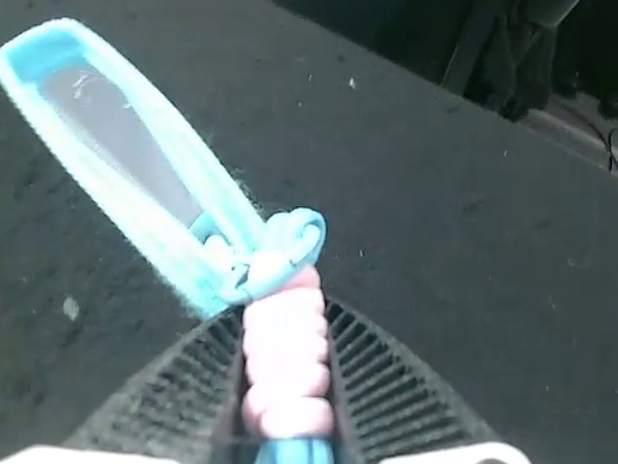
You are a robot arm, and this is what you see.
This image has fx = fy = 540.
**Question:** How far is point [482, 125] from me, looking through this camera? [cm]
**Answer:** 42.5 centimeters

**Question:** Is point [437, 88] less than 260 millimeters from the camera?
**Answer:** no

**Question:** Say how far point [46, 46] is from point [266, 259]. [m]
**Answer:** 0.092 meters

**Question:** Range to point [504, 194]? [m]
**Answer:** 0.389 meters

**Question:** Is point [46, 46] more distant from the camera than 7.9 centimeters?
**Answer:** yes

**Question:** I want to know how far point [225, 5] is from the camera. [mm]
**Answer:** 487 millimeters

